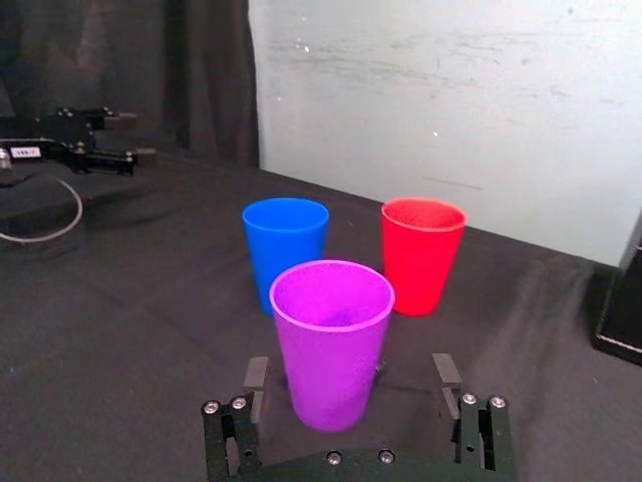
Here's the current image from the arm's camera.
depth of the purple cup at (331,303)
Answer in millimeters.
243 millimeters

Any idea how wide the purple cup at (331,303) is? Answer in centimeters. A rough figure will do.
5 centimeters

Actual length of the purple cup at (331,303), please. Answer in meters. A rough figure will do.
0.09 meters

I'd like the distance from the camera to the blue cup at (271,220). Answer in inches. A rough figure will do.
13 inches

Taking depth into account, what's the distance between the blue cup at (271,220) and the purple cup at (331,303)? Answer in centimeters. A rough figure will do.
11 centimeters

